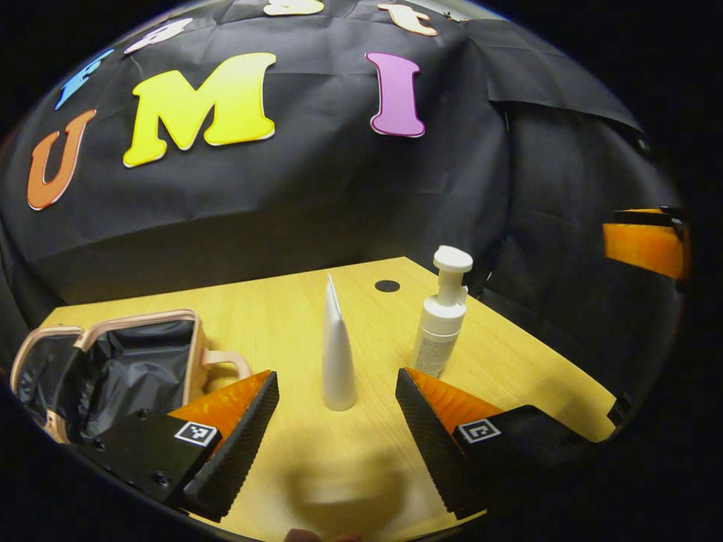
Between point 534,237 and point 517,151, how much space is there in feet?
0.947

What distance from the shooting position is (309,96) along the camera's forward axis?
355mm

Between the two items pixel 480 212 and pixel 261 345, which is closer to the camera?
pixel 261 345

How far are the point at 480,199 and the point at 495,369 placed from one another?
514mm

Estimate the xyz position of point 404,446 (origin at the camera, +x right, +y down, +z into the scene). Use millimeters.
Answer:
(44, 183, 161)

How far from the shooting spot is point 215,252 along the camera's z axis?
0.419m

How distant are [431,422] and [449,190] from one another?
617mm

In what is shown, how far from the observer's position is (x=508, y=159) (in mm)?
534

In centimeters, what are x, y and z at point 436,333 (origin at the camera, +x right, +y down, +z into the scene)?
(6.9, 6.4, 20.4)

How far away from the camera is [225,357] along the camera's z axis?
22.7 centimetres

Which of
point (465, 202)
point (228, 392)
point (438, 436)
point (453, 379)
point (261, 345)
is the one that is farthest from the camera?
point (465, 202)

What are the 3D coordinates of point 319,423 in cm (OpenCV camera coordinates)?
(-3.7, 17.0, 18.7)

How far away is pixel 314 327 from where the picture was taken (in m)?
0.345

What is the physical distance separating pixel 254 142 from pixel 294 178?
0.116 meters

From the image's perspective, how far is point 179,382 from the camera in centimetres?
20.2

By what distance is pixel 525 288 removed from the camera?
0.621m

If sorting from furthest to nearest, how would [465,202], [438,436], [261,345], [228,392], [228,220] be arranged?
[465,202]
[228,220]
[261,345]
[228,392]
[438,436]

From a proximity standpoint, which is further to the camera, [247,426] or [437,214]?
[437,214]

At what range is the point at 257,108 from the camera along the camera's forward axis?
32.6 cm

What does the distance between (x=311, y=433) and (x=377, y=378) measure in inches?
4.17

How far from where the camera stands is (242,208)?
40.1 cm

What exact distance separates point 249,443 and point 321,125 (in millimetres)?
527

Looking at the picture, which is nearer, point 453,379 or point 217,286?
point 453,379
